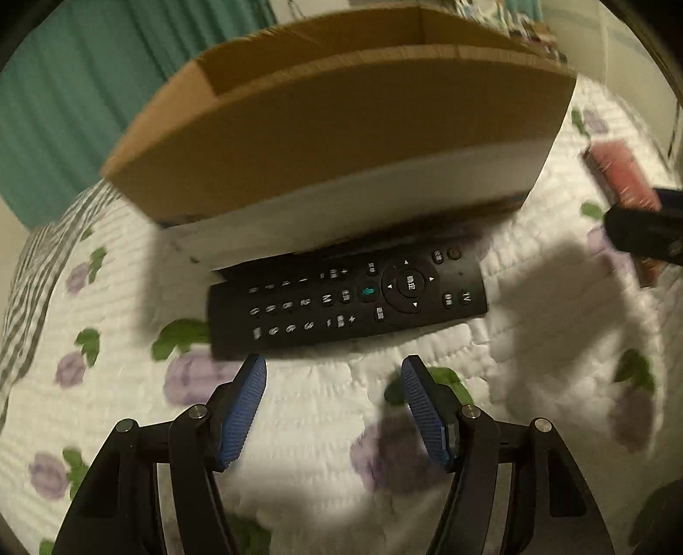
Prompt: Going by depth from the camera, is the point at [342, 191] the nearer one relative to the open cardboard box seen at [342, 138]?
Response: No.

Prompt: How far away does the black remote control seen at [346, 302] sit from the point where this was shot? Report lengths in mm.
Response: Its depth is about 126 mm.

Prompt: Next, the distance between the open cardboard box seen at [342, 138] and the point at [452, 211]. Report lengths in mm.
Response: They're about 83 mm apart.

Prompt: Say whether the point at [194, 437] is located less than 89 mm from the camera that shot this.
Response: Yes.

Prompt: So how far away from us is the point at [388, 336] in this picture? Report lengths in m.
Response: That's 0.127 m.

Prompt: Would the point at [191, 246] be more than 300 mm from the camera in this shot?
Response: No.

